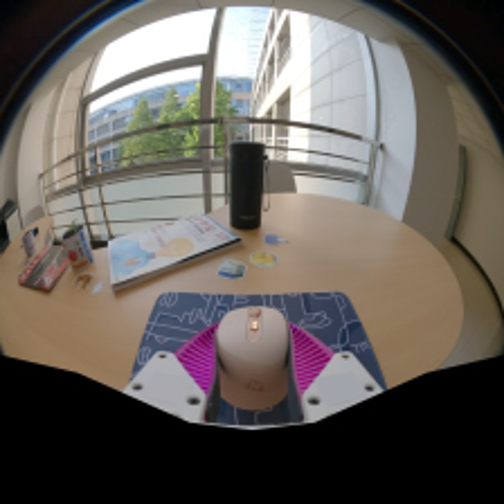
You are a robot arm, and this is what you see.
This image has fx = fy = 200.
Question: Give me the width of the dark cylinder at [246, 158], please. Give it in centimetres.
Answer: 7.3 cm

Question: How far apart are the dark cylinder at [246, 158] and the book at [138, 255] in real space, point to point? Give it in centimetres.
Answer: 31.2 cm

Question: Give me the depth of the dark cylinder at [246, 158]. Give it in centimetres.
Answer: 40.3 cm

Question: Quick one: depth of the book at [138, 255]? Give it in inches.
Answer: 14.2 in

